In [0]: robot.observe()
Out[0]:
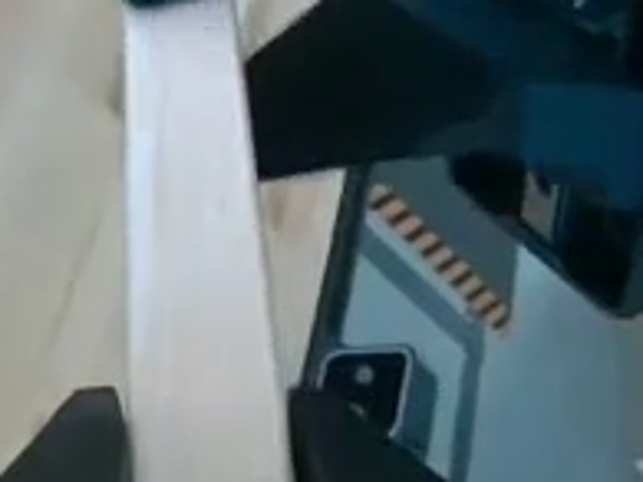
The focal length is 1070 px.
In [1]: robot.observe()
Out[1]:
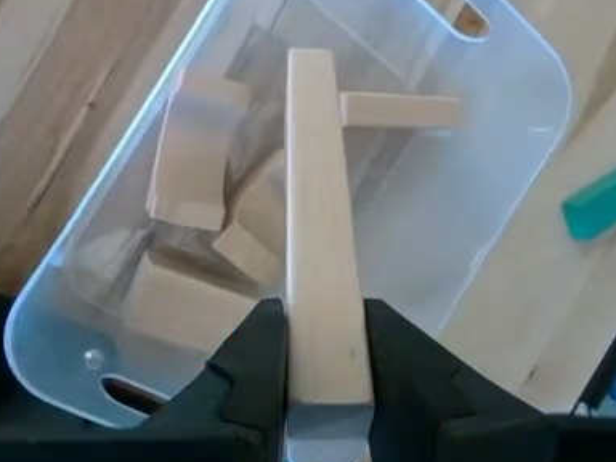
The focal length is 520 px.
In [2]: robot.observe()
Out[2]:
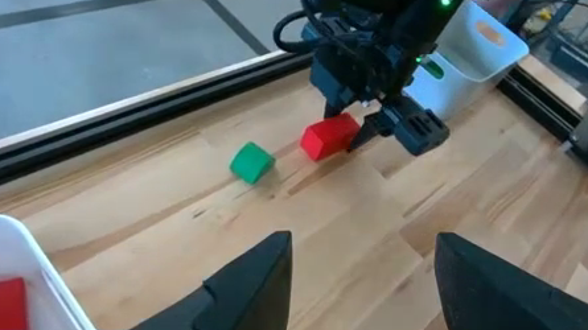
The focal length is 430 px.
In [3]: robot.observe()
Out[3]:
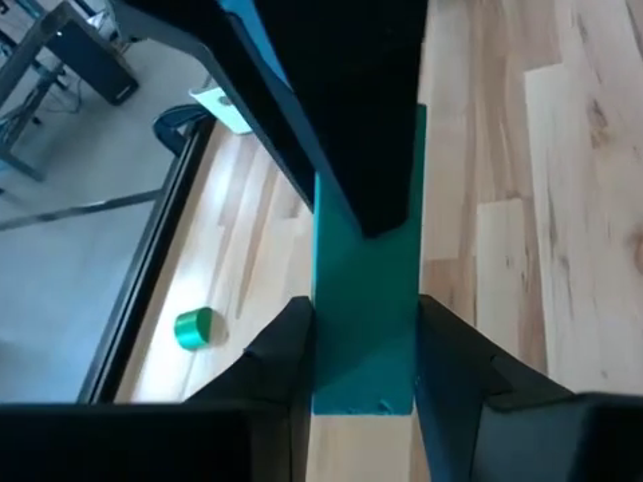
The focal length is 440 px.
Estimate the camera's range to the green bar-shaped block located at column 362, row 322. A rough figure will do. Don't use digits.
ten centimetres
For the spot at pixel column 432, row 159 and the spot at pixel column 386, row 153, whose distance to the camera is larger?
the spot at pixel column 432, row 159
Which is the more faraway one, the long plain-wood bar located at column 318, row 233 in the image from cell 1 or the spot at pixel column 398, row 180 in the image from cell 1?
the spot at pixel column 398, row 180 in the image from cell 1
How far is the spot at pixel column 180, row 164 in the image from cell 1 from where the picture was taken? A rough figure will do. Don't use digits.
twenty-one centimetres
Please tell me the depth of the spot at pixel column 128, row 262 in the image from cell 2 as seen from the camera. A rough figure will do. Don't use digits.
thirty-five centimetres
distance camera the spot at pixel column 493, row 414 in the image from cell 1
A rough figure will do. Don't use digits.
six centimetres
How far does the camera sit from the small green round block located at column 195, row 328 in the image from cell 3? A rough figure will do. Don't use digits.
forty-two centimetres
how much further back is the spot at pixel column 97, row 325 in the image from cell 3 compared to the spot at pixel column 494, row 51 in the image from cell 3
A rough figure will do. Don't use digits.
one hundred fifty-nine centimetres
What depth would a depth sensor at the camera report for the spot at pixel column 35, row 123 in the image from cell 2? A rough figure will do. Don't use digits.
one hundred forty-six centimetres
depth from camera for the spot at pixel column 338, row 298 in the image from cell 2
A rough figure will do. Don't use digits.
thirty-eight centimetres
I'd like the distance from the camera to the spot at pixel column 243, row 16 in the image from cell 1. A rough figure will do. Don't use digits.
twenty-three centimetres
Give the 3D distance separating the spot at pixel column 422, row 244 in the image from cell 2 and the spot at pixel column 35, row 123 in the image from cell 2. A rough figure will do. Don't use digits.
one hundred forty-two centimetres
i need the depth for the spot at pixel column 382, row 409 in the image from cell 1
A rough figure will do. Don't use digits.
eight centimetres
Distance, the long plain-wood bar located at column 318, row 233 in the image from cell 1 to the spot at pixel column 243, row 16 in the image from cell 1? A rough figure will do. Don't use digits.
sixteen centimetres
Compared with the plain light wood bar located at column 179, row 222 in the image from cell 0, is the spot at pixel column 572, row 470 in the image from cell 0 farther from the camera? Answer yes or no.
yes
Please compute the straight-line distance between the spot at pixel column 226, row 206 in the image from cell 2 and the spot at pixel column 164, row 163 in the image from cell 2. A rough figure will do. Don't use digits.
seven centimetres
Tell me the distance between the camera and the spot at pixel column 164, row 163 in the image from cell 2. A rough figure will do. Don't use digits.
forty-two centimetres
